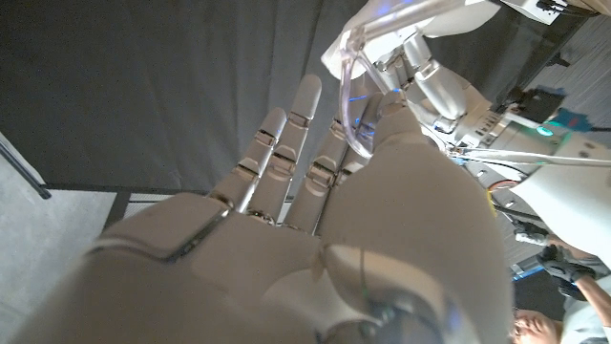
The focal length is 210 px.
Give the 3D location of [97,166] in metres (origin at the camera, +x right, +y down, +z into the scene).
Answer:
(-0.673, -0.038, 0.675)

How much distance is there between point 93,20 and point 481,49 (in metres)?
0.991

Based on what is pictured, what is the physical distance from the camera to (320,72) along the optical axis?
589 mm

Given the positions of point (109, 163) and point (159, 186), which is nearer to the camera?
point (109, 163)

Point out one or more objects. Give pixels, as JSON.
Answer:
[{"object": "person", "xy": [539, 324]}]

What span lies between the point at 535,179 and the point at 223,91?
630 millimetres

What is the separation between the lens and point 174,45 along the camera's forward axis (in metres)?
0.483

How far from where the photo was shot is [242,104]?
0.612 metres

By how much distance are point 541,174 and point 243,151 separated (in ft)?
2.296

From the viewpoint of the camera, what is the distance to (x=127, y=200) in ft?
4.749

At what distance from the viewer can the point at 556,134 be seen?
21.9cm

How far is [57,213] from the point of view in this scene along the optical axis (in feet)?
3.188

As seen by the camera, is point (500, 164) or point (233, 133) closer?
point (500, 164)

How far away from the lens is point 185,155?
70.3cm

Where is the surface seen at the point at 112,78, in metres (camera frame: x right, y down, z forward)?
(-0.473, -0.223, 0.509)

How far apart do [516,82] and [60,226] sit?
199.6cm

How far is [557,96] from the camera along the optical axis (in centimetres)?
20.1

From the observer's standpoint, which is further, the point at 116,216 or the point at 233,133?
the point at 116,216
